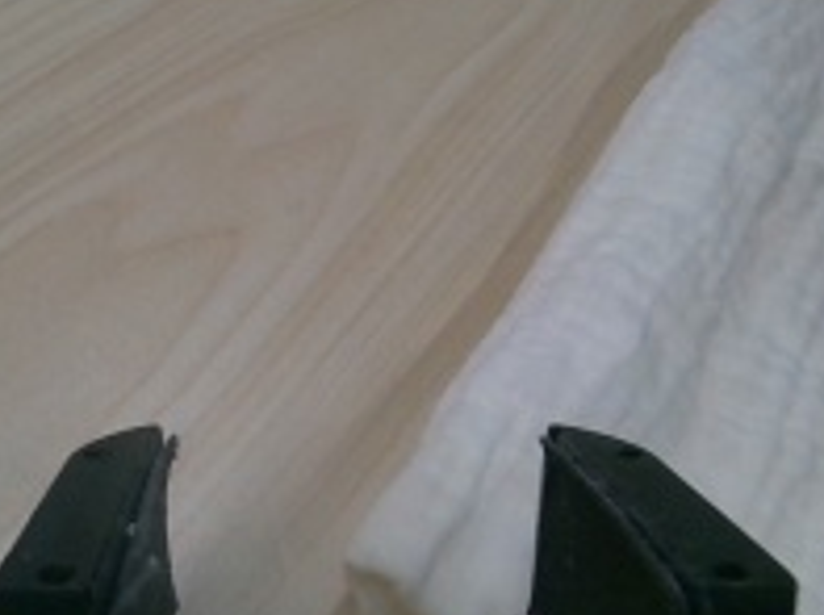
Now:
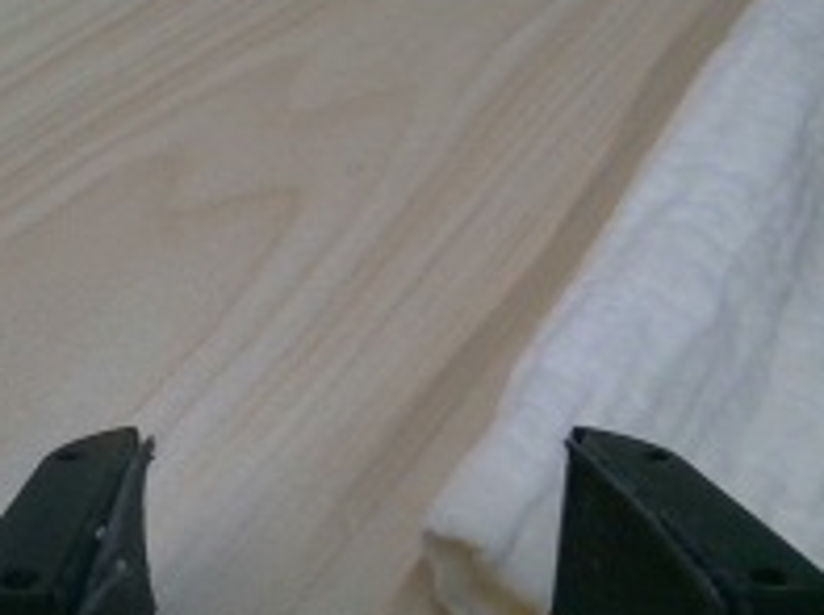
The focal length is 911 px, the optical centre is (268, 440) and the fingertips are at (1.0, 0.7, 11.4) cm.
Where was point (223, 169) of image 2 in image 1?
[164, 211]
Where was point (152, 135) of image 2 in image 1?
[95, 179]
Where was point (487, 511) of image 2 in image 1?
[403, 545]
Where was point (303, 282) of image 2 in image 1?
[241, 322]
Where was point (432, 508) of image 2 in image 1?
[354, 543]
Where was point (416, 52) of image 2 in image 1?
[357, 89]
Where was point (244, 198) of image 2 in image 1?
[184, 240]
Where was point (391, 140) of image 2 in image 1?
[331, 177]
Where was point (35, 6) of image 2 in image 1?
out of view
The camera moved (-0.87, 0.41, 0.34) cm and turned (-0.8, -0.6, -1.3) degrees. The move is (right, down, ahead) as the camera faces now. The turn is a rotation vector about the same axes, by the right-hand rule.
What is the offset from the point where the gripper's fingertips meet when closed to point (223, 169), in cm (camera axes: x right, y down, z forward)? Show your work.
In image 1: (164, 211)
Lens distortion: small
Corrected for the turn = (164, 211) rotated by (0.8, 0.6, 1.3) degrees = (179, 195)
Disparity in x = 179 - 223 = -44 px
Pixels from centre = 179 - 268 = -89 px
Depth = (focal length * move right - pixels from centre * move ahead) / disparity = (911 * (-0.87) - (-89) * 0.34) / (-44) = (-792.57 - (-30.26)) / (-44) = -762.31 / (-44) = 17.3 cm
Right of the camera = (x - centre x) * depth / focal length = (223 - 268) * 17.3 / 911 = -0.9 cm
Down from the camera = (y - centre y) * depth / focal length = (169 - 440) * 17.3 / 911 = -5.1 cm
Offset = (right, down, depth) - fingertips = (-0.9, -5.1, 17.3) - (1.0, 0.7, 11.4) = (-1.9, -5.8, 5.9) cm
Between the fingers? no
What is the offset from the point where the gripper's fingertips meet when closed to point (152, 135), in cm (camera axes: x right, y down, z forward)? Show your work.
In image 1: (95, 179)
Lens distortion: small
Corrected for the turn = (95, 179) rotated by (0.8, 0.6, 1.3) degrees = (110, 162)
Disparity in x = 110 - 152 = -42 px
Pixels from centre = 110 - 268 = -158 px
Depth = (focal length * move right - pixels from centre * move ahead) / disparity = (911 * (-0.87) - (-158) * 0.34) / (-42) = (-792.57 - (-53.72)) / (-42) = -738.85 / (-42) = 17.6 cm
Right of the camera = (x - centre x) * depth / focal length = (152 - 268) * 17.6 / 911 = -2.2 cm
Down from the camera = (y - centre y) * depth / focal length = (135 - 440) * 17.6 / 911 = -5.9 cm
Offset = (right, down, depth) - fingertips = (-2.2, -5.9, 17.6) - (1.0, 0.7, 11.4) = (-3.2, -6.6, 6.2) cm
Between the fingers? no
